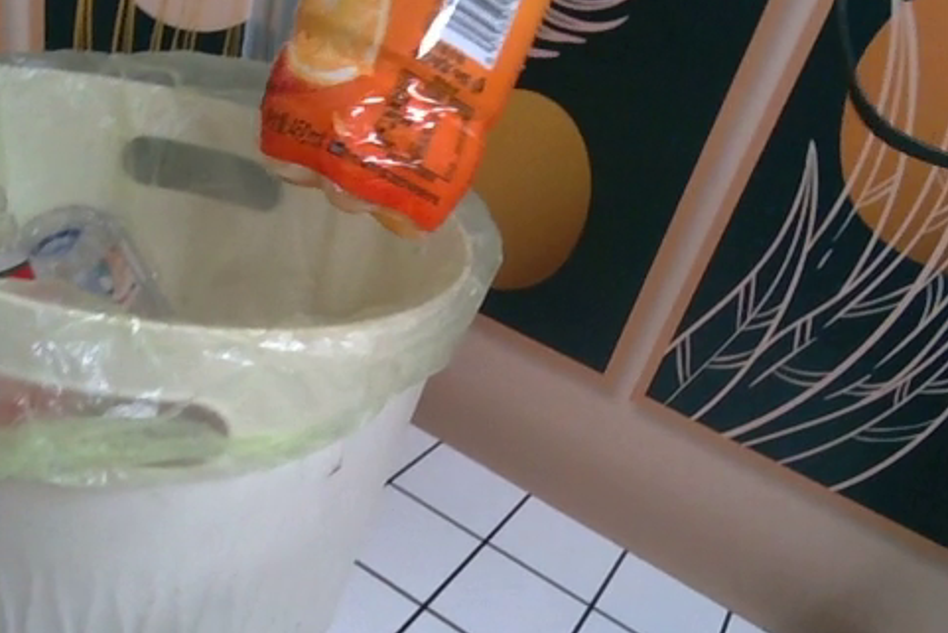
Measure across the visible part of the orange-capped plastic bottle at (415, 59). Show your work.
True span ≈ 6.0 cm
Endpoints: (298, 7), (505, 99)
Apparent span = √((505 - 298)² + (99 - 7)²) = 227 px
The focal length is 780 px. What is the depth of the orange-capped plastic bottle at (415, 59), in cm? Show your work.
Depth = focal length × true span / apparent span = 780 × 6.0 / 227 = 20.6 cm
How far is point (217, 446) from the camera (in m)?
0.244
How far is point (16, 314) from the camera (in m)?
0.204
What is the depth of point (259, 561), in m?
0.299
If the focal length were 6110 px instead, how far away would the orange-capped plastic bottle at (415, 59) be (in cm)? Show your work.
Depth = focal length × true span / apparent span = 6110 × 6.0 / 227 = 161.5 cm
